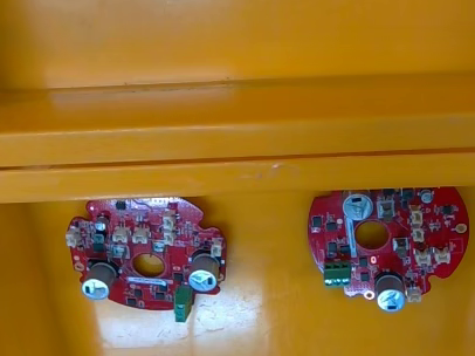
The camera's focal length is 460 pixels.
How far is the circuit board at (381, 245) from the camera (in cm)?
26.5
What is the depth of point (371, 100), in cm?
20.7
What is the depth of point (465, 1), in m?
0.231
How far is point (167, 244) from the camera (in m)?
0.261
